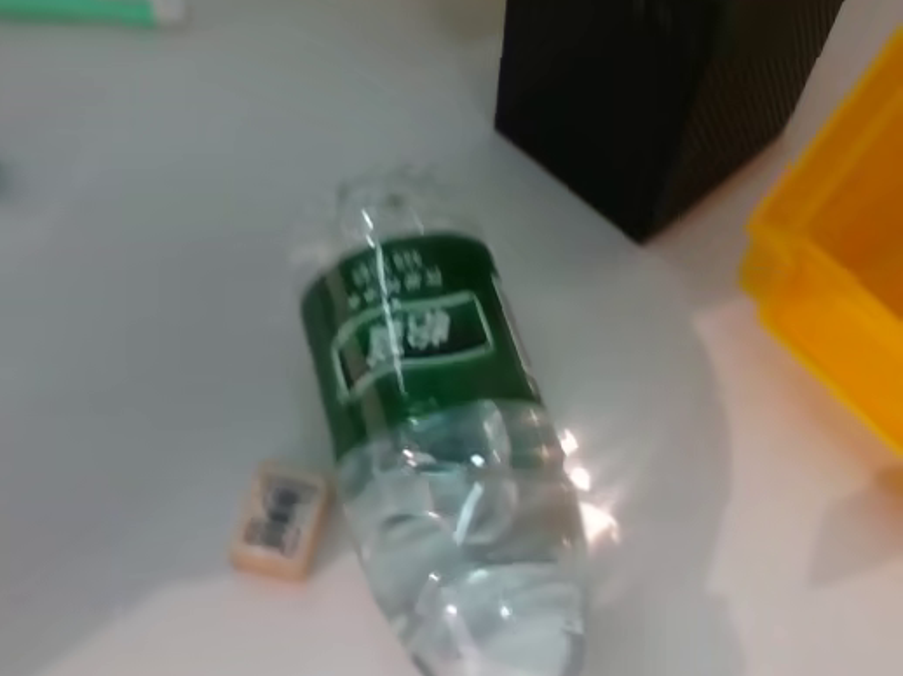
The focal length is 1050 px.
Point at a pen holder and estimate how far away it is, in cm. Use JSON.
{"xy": [677, 68], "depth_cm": 28.6}
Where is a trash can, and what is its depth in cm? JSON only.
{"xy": [834, 277], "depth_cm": 27.2}
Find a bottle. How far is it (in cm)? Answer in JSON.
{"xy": [441, 469], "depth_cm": 26.2}
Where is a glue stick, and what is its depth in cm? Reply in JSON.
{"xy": [23, 2], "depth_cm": 41.7}
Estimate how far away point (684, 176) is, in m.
0.33
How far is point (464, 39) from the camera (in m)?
0.40
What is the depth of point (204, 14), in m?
0.42
